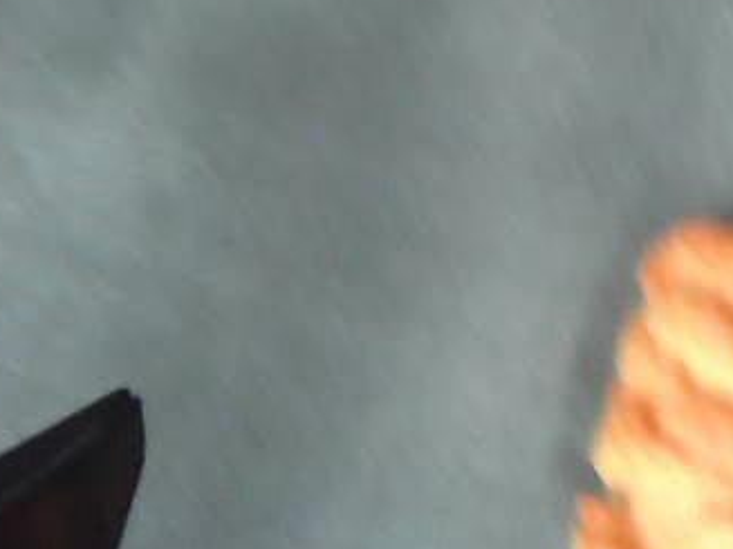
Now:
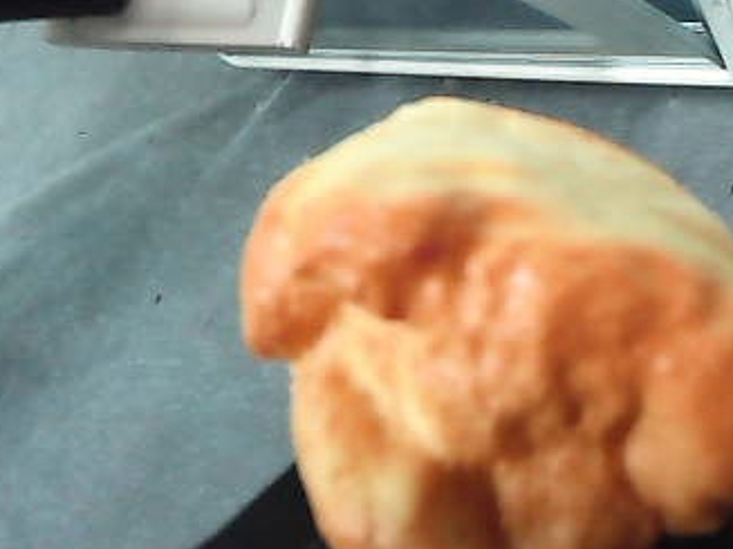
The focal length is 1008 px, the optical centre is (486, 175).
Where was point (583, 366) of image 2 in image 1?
moved
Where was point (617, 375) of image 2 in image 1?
moved
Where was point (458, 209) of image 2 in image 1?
moved
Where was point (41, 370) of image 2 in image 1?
out of view
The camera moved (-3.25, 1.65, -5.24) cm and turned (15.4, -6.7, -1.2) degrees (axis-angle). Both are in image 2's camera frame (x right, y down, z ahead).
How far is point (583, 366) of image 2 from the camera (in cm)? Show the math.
Same point in image 1: it moved, so can't triangulate
Depth ≈ 7.7 cm
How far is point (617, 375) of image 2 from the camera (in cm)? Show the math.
Same point in image 1: it moved, so can't triangulate
Depth ≈ 7.8 cm
